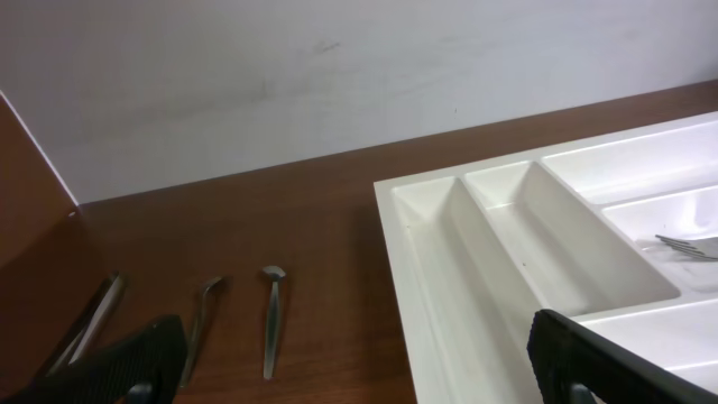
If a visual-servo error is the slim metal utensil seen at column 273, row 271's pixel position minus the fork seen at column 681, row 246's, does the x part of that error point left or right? Left.
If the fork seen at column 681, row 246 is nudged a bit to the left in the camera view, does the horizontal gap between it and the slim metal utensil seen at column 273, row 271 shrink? Yes.
